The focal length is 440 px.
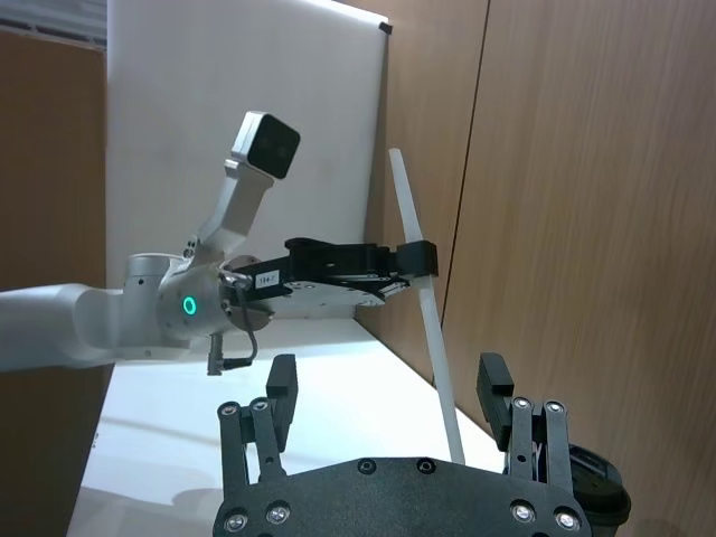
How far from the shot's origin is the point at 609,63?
0.466 meters

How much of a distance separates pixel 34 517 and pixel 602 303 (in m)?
1.125

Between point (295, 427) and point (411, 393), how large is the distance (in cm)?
21.8

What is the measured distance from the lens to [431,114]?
796 millimetres

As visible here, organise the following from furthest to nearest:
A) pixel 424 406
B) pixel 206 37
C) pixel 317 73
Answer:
1. pixel 317 73
2. pixel 206 37
3. pixel 424 406

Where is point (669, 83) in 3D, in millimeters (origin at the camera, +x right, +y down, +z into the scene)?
(290, -174, 408)

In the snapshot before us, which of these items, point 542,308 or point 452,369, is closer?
point 542,308

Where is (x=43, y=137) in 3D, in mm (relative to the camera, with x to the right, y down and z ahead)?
(-556, -231, 764)

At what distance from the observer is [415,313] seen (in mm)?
832

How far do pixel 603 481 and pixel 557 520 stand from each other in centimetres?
32.9

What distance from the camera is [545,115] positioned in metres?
0.548

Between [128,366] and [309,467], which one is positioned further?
[128,366]

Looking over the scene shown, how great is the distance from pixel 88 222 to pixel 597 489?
2.915 feet

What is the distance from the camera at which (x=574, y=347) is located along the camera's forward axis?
19.70 inches

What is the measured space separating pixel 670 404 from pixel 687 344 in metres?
0.060

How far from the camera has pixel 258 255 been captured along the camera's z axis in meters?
0.966

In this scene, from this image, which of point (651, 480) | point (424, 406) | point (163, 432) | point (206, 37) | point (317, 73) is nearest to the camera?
point (651, 480)

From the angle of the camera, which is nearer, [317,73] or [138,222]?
[138,222]

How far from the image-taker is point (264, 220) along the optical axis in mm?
953

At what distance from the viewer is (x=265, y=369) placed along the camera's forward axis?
75.8cm

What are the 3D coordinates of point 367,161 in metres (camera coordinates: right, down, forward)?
(0.017, -0.246, 1.014)

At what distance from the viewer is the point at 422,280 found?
0.235 m

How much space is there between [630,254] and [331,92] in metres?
0.705
